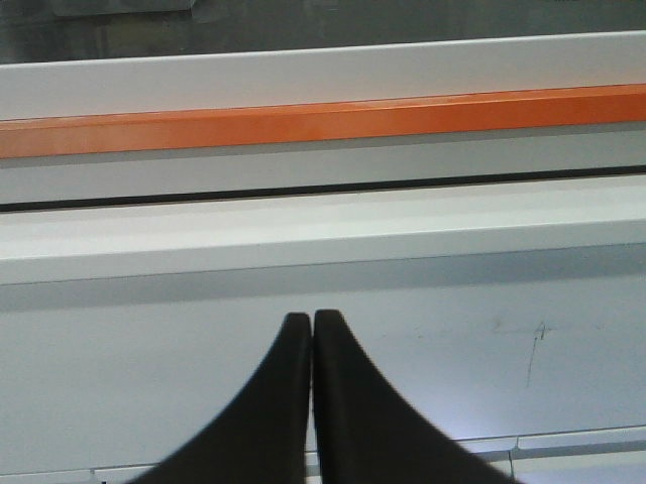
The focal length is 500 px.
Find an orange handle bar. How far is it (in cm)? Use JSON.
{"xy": [323, 121], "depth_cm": 34.2}
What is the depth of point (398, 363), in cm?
39.0
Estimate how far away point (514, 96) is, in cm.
35.0
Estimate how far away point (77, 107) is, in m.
0.351
